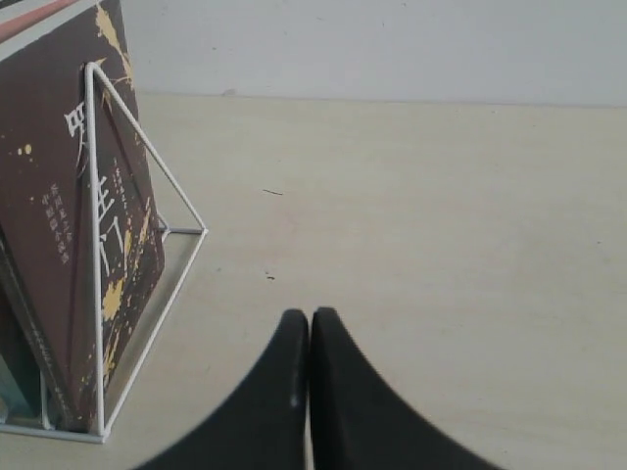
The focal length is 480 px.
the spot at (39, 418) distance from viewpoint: 28.9 cm.
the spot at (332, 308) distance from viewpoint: 36.0 cm.
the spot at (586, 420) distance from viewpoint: 29.0 cm.
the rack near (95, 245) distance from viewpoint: 27.0 cm.
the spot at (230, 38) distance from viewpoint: 64.2 cm.
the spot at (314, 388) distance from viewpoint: 9.9 cm.
